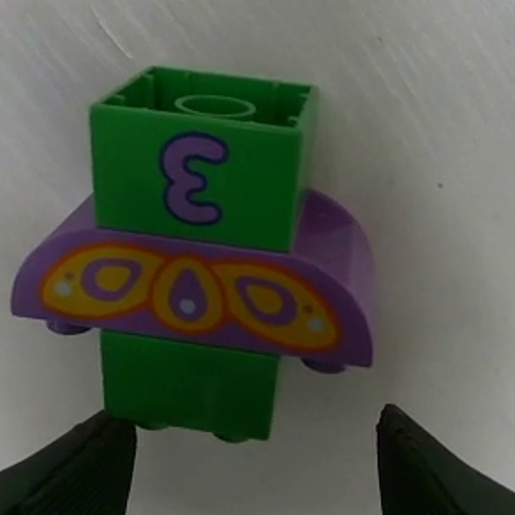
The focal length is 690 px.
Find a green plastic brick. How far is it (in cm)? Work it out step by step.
Location: (201, 156)
Edge pixels: (92, 142), (307, 170)
Span in pixels = sqrt((307 - 92)**2 + (170 - 142)**2) = 217 px
True span ~ 3.3 cm
Distance = focal length * true span / span in pixels = 690 * 3.3 / 217 = 10.5 cm
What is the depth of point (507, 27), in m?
0.116
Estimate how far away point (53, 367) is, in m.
0.165
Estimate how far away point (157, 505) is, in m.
0.186
